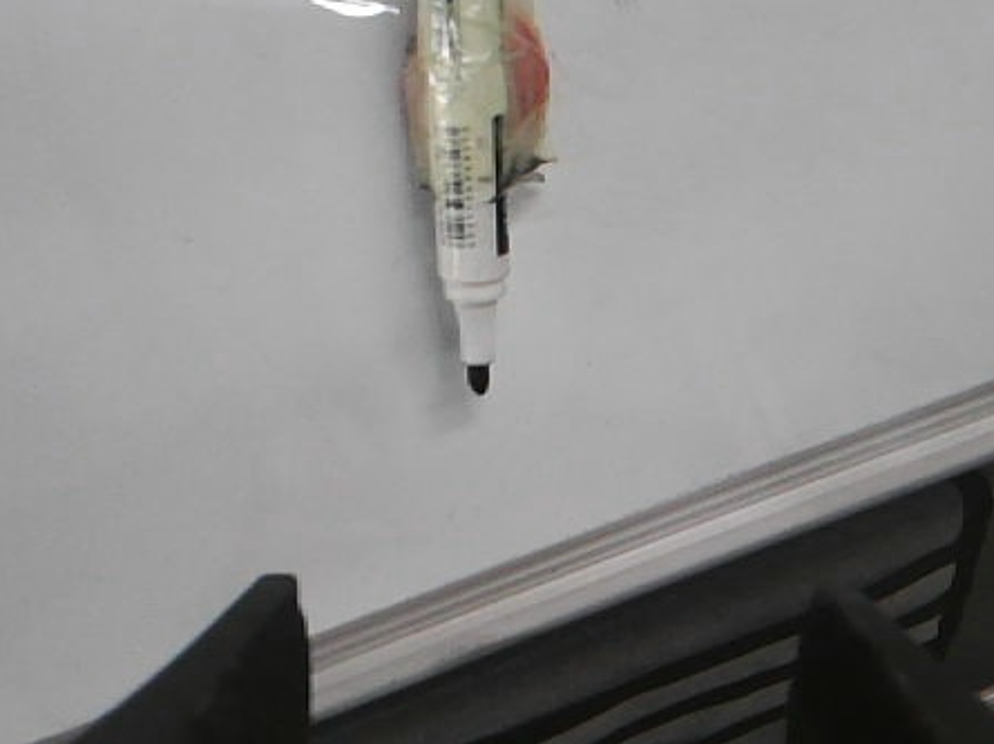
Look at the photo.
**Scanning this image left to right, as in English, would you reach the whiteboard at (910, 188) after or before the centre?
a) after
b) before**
a

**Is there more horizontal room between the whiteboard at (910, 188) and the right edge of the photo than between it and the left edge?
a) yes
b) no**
b

